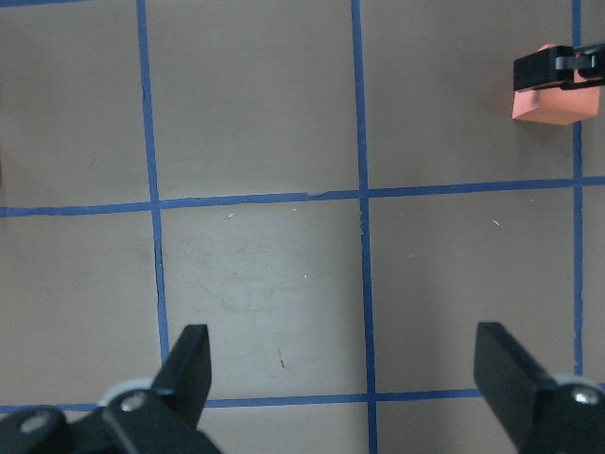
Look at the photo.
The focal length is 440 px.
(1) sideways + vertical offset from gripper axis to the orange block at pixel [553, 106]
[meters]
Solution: 0.218 m to the right, 0.096 m up
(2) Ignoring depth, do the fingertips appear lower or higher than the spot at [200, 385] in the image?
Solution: higher
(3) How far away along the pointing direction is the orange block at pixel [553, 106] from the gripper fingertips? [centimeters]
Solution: 29.9 cm
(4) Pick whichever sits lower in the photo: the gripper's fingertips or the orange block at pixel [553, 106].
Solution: the gripper's fingertips
